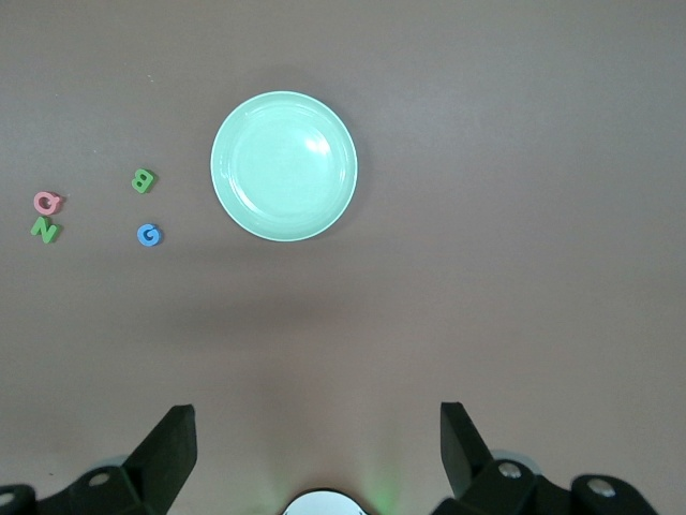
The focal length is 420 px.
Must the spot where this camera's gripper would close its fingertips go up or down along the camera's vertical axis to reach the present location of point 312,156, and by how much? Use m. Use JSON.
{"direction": "up", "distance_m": 0.202}

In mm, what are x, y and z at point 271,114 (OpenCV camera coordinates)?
(-100, -197, 562)

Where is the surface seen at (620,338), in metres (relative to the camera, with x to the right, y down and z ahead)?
(0.417, 0.120, 0.624)

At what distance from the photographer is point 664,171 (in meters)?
0.572

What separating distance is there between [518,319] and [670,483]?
15.31 inches

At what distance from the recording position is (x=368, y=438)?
667mm

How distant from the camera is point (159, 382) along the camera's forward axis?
0.655 meters

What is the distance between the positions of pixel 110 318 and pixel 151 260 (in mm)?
117

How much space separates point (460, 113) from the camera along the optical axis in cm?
56.3

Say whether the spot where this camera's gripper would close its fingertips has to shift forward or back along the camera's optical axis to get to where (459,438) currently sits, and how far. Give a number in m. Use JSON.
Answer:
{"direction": "back", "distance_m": 0.042}

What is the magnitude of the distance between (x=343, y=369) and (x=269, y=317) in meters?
0.140

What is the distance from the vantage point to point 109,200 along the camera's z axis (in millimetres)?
598

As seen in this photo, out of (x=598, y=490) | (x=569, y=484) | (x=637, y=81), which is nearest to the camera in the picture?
(x=598, y=490)

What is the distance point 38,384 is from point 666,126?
101.3 cm

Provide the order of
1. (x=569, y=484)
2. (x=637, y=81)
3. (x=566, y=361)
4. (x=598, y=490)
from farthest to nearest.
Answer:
(x=569, y=484)
(x=566, y=361)
(x=637, y=81)
(x=598, y=490)

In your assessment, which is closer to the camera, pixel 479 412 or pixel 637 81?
pixel 637 81

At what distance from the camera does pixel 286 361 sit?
643 millimetres

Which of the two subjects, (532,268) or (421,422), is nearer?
(532,268)

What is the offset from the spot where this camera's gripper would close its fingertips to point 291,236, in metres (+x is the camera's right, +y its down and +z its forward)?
(-0.065, -0.091, 0.417)

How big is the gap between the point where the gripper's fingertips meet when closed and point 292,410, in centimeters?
53.3

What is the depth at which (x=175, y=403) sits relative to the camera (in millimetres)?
662

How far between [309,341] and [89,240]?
360mm

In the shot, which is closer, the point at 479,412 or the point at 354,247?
the point at 354,247

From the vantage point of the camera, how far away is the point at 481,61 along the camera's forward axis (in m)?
0.549

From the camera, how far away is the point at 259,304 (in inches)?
24.61

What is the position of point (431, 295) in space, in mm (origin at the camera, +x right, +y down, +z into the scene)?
(128, 54, 616)

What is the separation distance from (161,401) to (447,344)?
463 mm
